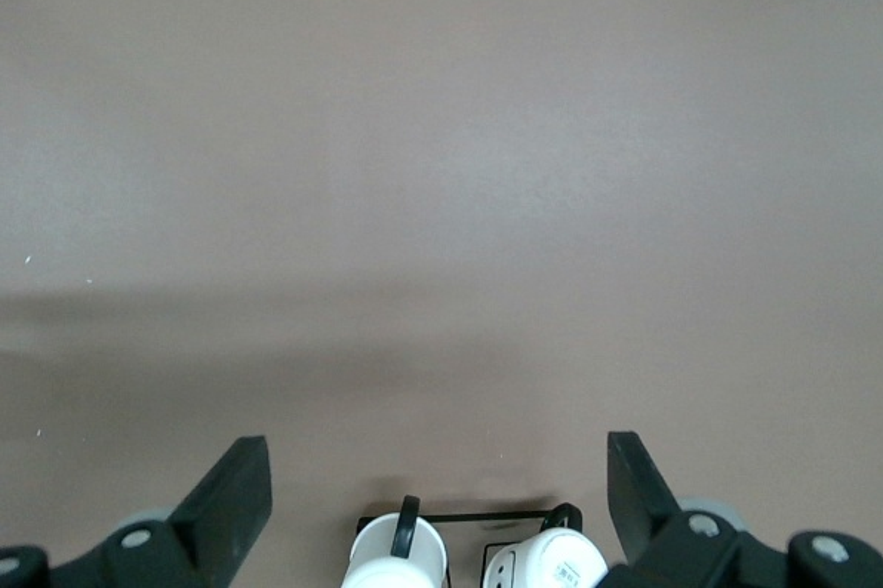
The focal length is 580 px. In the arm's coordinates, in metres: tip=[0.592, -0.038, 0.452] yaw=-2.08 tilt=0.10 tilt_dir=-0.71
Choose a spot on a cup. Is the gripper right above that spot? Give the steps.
Cup: at (400, 551)
Where the gripper would land: (455, 281)
Error right in the picture ≈ -0.050 m
Error up in the picture ≈ -0.223 m
Picture right, in the arm's axes = (cos(yaw), sin(yaw)) = (cos(-2.08), sin(-2.08)) = (-0.487, -0.873)
Picture up, in the arm's axes = (-sin(yaw), cos(yaw)) = (0.873, -0.487)
Move = error right × picture right + error up × picture up = -0.050 × (-0.487, -0.873) + (-0.223) × (0.873, -0.487) = (-0.170, 0.152) m
Goal = tip + move = (0.592, -0.038) + (-0.170, 0.152) = (0.422, 0.114) m
Length of the move = √((-0.170)² + 0.152²) = 0.228 m
Lined up (within 0.02 m)? 0.228 ≥ 0.02, so no
